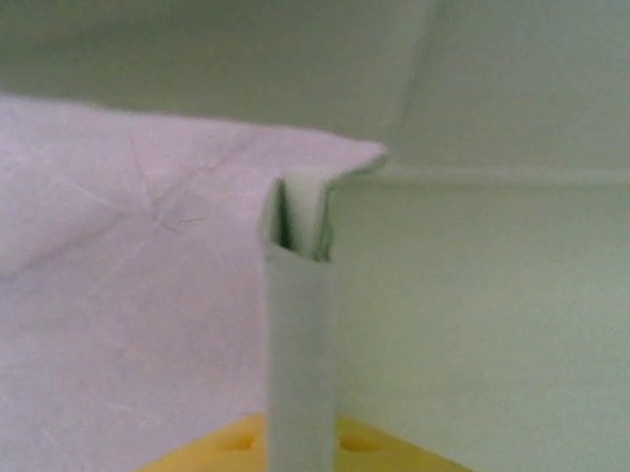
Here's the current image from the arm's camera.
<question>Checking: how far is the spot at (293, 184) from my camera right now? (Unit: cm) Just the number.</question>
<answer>18.1</answer>
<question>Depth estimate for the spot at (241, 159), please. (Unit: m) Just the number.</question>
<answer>0.177</answer>
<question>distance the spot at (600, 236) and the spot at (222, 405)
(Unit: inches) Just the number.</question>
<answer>5.5</answer>
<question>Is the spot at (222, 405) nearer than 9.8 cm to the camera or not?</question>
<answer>No</answer>
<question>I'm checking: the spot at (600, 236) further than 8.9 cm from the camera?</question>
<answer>Yes</answer>
